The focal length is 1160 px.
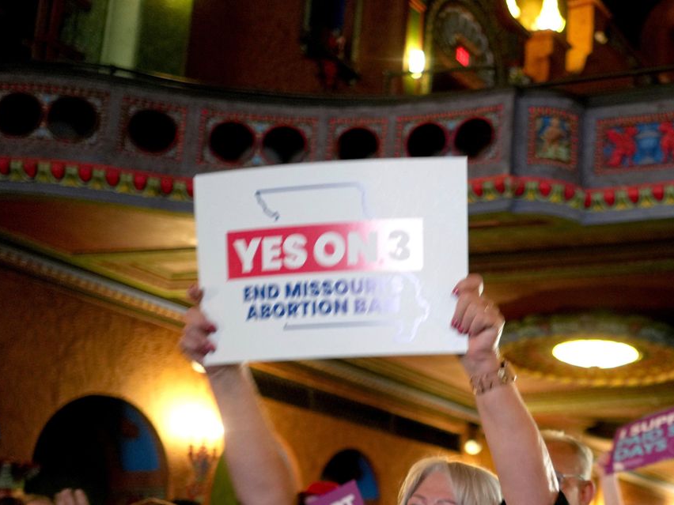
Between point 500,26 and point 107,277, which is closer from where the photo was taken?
point 107,277

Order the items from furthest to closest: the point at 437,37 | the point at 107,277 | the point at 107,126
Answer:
the point at 437,37
the point at 107,277
the point at 107,126

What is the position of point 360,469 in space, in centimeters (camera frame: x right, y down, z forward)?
(26, 238, 1272)

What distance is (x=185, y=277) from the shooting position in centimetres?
912

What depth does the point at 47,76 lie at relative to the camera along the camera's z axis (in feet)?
23.9

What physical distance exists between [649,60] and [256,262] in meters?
16.9

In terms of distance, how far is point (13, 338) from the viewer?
27.3ft

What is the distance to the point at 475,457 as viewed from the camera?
14.4 m

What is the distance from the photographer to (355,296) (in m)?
2.17

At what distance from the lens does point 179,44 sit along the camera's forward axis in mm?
9448

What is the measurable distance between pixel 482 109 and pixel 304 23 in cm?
345

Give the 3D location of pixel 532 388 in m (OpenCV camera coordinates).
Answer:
(2.18, 1.52, 12.99)

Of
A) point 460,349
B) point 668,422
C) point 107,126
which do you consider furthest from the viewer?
point 107,126

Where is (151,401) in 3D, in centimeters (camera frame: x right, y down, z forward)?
(-151, 122, 943)

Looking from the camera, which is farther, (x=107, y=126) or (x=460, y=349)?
(x=107, y=126)

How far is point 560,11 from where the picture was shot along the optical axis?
36.5ft

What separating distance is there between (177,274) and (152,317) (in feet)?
1.98

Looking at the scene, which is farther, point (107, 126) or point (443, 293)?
point (107, 126)

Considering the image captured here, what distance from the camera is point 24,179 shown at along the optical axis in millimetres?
7121

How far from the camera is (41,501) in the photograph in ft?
12.1

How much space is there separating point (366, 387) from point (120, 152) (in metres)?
5.60

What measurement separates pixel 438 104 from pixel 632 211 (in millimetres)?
1413

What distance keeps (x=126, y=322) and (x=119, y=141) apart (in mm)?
2385
